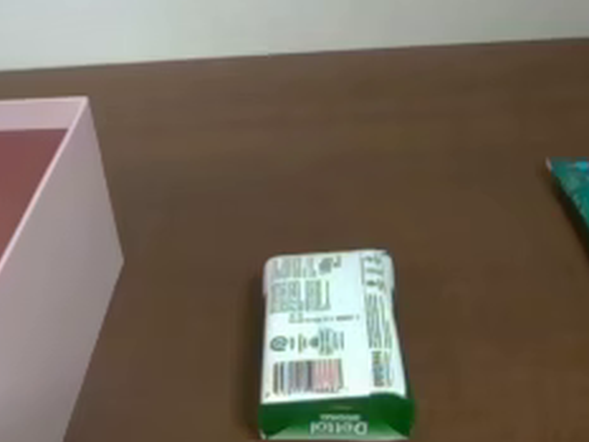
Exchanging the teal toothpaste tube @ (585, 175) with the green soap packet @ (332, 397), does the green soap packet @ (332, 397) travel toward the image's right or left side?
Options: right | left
right
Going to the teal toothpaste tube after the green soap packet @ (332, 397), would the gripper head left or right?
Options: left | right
right
